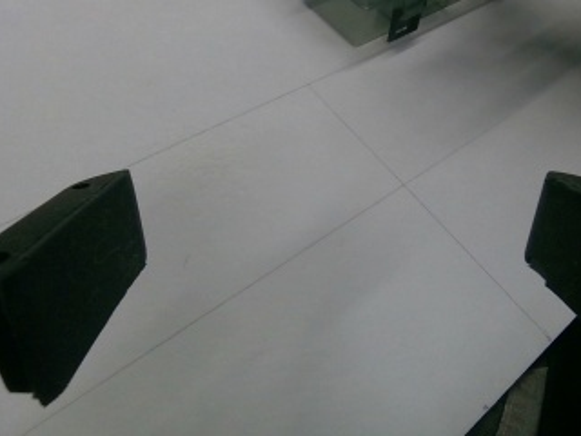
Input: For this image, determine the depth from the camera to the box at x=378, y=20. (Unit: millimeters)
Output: 259 mm
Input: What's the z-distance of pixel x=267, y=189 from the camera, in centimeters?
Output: 21.3 cm
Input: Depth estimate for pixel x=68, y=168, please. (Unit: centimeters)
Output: 20.9 cm
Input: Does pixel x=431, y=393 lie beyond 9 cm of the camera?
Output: yes
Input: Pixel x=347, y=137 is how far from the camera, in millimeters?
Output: 235 mm
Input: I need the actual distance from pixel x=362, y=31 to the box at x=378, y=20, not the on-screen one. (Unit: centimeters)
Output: 1.3 cm
